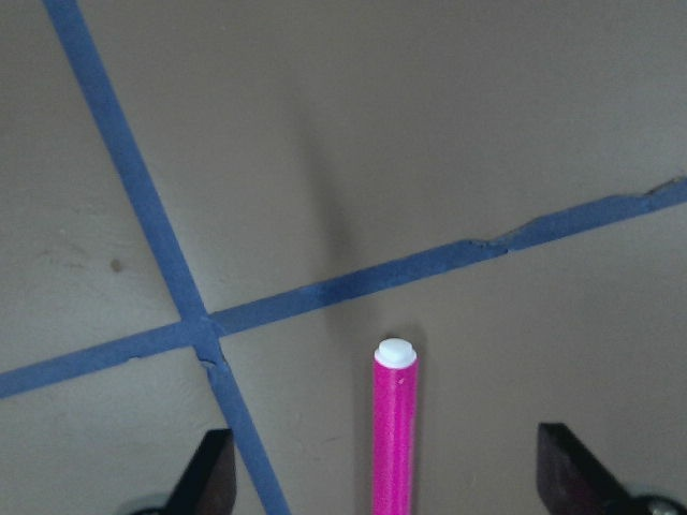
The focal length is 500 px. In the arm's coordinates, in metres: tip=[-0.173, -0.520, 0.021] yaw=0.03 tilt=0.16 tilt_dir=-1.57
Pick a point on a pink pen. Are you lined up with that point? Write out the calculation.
Pink pen: pixel (394, 356)
Where the gripper would land: (378, 399)
Offset right in the image ≈ 0.006 m
Offset up in the image ≈ 0.018 m
Image right, in the arm's axes = (cos(yaw), sin(yaw)) = (cos(0.03), sin(0.03)) = (1.000, 0.030)
Image up, in the arm's axes = (-sin(yaw), cos(yaw)) = (-0.030, 1.000)
Move = offset right × image right + offset up × image up = 0.006 × (1.000, 0.030) + 0.018 × (-0.030, 1.000) = (0.005, 0.018) m
Goal = tip + move = (-0.173, -0.520) + (0.005, 0.018) = (-0.168, -0.502) m
Length of the move = √(0.005² + 0.018²) = 0.019 m
Lined up (within 0.02 m)? 0.019 < 0.02, so yes
